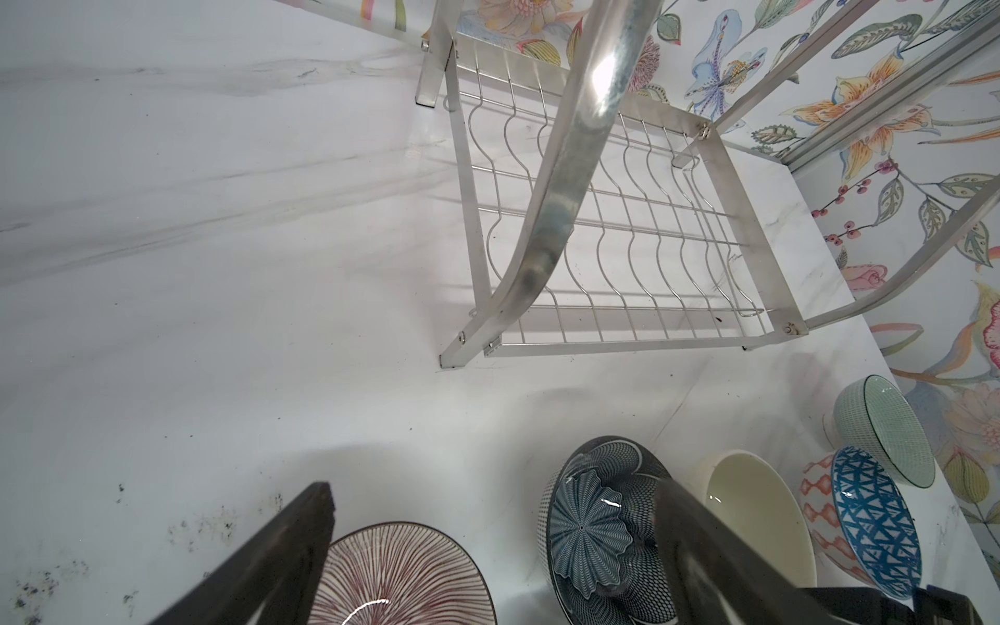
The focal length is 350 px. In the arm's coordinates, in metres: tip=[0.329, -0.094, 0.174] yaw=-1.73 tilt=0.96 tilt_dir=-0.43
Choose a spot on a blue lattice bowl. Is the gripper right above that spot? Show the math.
Blue lattice bowl: at (595, 511)
Going straight down, the gripper lands at: (399, 493)
Offset right in the picture ≈ 0.147 m
Offset up in the picture ≈ -0.013 m
Picture right, in the arm's axes = (cos(yaw), sin(yaw)) = (cos(-1.73), sin(-1.73)) = (-0.159, -0.987)
Picture up, in the arm's axes = (-sin(yaw), cos(yaw)) = (0.987, -0.159)
Move = offset right · picture right + offset up · picture up = 0.147 · (-0.159, -0.987) + (-0.013) · (0.987, -0.159) = (-0.036, -0.143) m
Target = tip + move = (0.329, -0.094) + (-0.036, -0.143) = (0.293, -0.237) m
Distance to move = √((-0.036)² + (-0.143)²) = 0.147 m
Lined up (within 0.02 m)? 0.147 ≥ 0.02, so no
